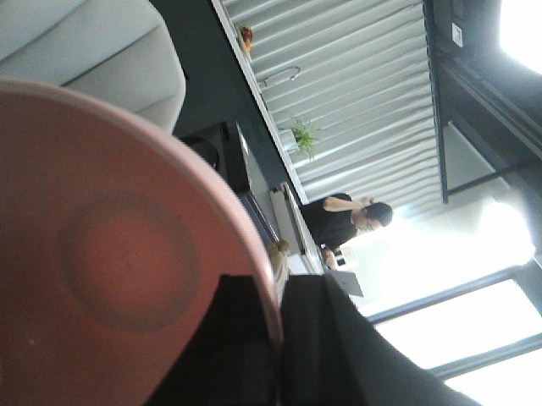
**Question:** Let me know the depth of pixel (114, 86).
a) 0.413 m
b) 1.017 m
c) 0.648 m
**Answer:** b) 1.017 m

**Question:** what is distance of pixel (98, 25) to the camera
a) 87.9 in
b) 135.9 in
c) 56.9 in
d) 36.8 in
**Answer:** d) 36.8 in

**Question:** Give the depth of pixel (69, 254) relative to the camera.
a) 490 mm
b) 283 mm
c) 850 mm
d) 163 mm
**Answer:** d) 163 mm

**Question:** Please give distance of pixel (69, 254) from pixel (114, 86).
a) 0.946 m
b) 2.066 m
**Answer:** a) 0.946 m

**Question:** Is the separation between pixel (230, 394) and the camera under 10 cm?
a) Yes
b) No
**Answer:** a) Yes

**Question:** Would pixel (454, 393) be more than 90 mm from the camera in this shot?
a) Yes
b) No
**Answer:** b) No

